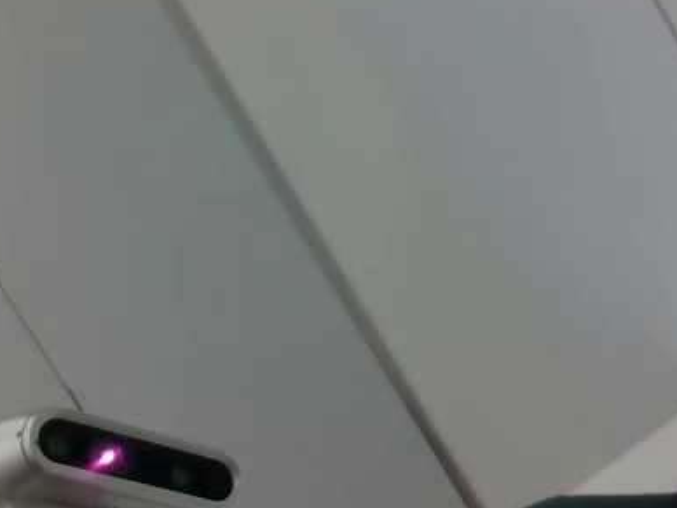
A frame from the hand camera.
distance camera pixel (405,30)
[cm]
85.6 centimetres
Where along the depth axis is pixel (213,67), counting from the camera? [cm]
135.7 centimetres
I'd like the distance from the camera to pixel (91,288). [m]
1.344 metres
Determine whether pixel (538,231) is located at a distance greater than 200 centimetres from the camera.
no
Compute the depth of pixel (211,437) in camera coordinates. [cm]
136.2 centimetres
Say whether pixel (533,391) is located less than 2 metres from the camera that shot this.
yes
